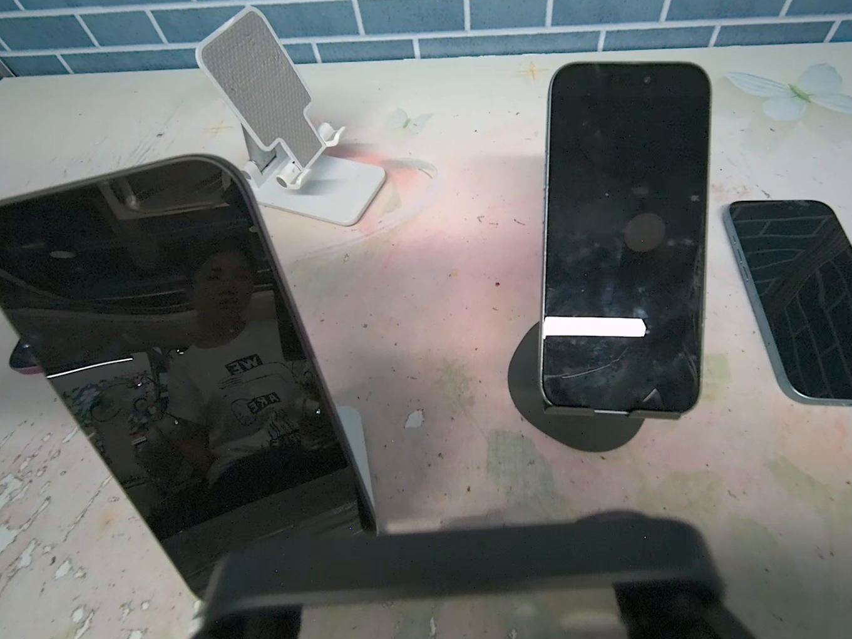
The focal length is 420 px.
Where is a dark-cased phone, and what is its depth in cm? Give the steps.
Position in the image: (628, 124)
Opposite edges: (618, 412), (631, 63)
Size in the image = √((631 − 618)² + (412 − 63)²) = 349 px
Actual size ≈ 14.8 cm
Distance from the camera = focal length × actual size / size in the image = 420 × 14.8 / 349 = 17.8 cm
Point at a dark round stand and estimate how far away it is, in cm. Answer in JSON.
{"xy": [590, 434], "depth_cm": 23.9}
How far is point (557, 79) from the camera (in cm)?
19.2
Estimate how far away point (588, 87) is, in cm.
19.2
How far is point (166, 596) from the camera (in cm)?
21.0
